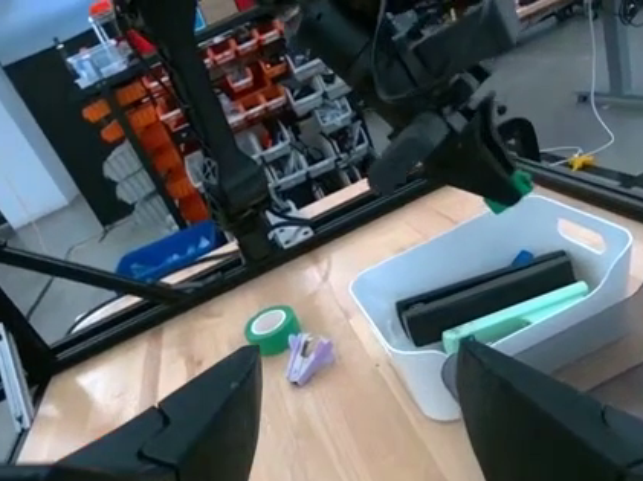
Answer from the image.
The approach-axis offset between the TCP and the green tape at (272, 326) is 40.0 centimeters.
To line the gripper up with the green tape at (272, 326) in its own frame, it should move 5.4 centimeters left and 18.8 centimeters down.
